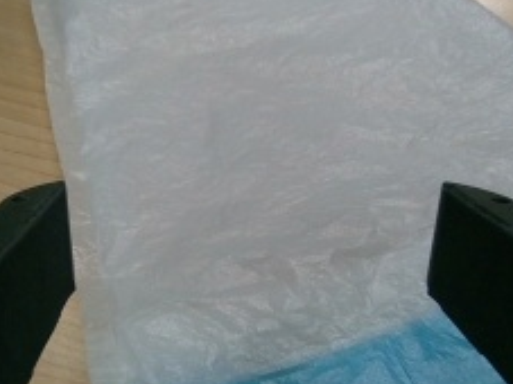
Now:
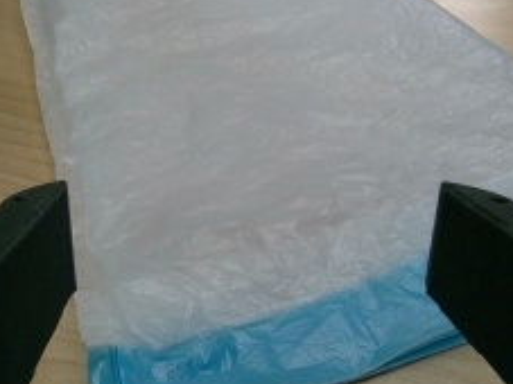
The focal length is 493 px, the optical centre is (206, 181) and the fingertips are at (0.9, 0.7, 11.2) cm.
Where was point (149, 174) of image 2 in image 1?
[166, 193]
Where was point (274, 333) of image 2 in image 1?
[306, 383]
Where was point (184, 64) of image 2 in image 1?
[204, 68]
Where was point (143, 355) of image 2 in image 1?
out of view
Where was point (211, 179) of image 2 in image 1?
[234, 200]
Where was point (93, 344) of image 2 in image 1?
out of view
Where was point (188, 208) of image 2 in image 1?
[210, 234]
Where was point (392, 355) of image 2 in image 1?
out of view
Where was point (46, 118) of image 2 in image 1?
[56, 126]
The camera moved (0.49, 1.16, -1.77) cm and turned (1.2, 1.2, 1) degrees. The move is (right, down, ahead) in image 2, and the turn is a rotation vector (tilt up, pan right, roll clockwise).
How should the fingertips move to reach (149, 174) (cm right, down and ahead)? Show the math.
In image 1: (166, 193)
Lens distortion: small
With the camera's turn undone = (166, 193) rotated by (-1.2, -1.2, -1) degrees = (156, 204)
Shift in y = 204 − 174 = 30 px
Pixels from centre = 204 − 181 = 23 px
Depth = (focal length × move down − pixels from centre × move ahead) / shift = (493 × 1.16 − 23 × (-1.77)) / 30 = (571.88 − (-40.71)) / 30 = 612.59 / 30 = 20.4 cm
Right of the camera = (x − centre x) × depth / focal length = (149 − 206) × 20.4 / 493 = -2.4 cm
Down from the camera = (y − centre y) × depth / focal length = (174 − 181) × 20.4 / 493 = -0.3 cm
From the fingertips = (right, down, depth) − fingertips = (-2.4, -0.3, 20.4) − (0.9, 0.7, 11.2) = (-3.3, -1.0, 9.2) cm
Would closing now pinch that exact spot? no
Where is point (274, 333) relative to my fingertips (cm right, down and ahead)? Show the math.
In image 1: (306, 383)
Lens distortion: small
With the camera's turn undone = (306, 383) rotated by (-1.2, -1.2, -1) degrees = (300, 393)
Shift in y = 393 − 333 = 60 px
Pixels from centre = 393 − 181 = 212 px
Depth = (focal length × move down − pixels from centre × move ahead) / shift = (493 × 1.16 − 212 × (-1.77)) / 60 = (571.88 − (-375.24)) / 60 = 947.12 / 60 = 15.8 cm
Right of the camera = (x − centre x) × depth / focal length = (274 − 206) × 15.8 / 493 = 2.2 cm
Down from the camera = (y − centre y) × depth / focal length = (333 − 181) × 15.8 / 493 = 4.9 cm
From the fingertips = (right, down, depth) − fingertips = (2.2, 4.9, 15.8) − (0.9, 0.7, 11.2) = (1.3, 4.2, 4.6) cm
Would closing now pinch that exact spot? no
